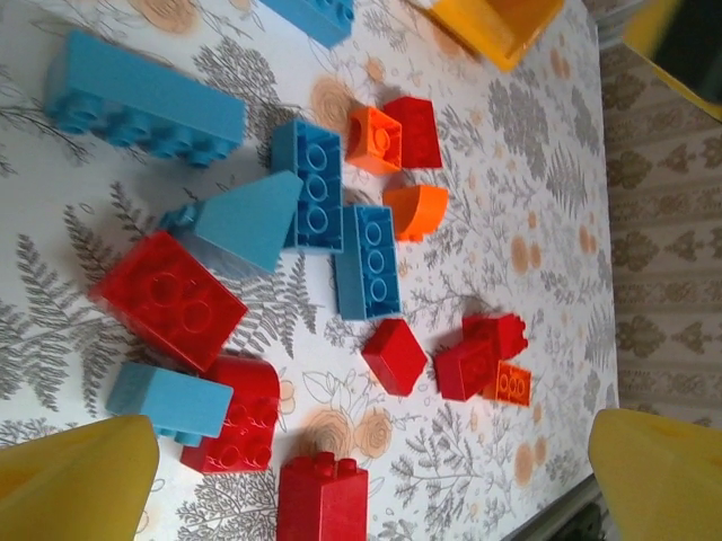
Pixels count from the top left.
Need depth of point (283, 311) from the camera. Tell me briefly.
Roughly 22.7 cm.
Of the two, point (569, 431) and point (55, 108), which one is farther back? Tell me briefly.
Point (569, 431) is further away.
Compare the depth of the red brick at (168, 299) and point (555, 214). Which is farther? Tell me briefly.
Farther: point (555, 214)
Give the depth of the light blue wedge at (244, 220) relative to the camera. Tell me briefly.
I'd estimate 17.8 cm.
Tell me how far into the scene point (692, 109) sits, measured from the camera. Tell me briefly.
Around 68.5 cm.
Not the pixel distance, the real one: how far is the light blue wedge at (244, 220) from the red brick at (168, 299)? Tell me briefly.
I get 4.2 cm.
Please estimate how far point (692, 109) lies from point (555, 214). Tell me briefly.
They're about 37.4 cm apart.
